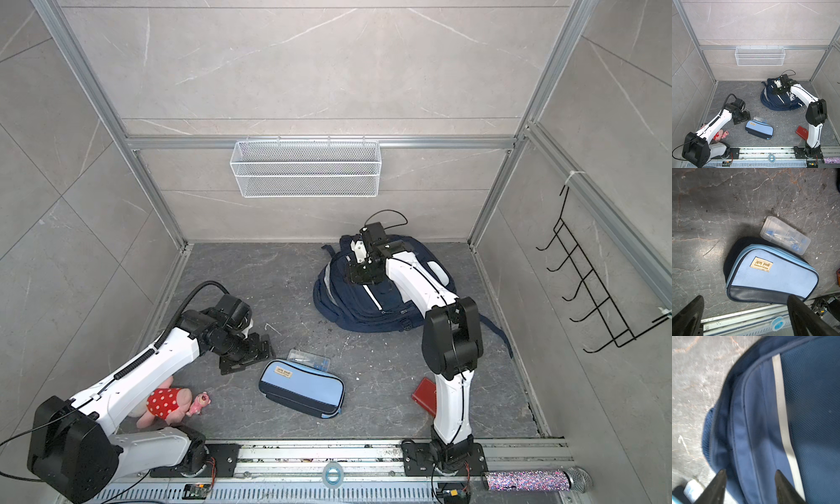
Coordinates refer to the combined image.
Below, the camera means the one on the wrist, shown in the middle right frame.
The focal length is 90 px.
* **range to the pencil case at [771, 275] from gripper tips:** 4 inches
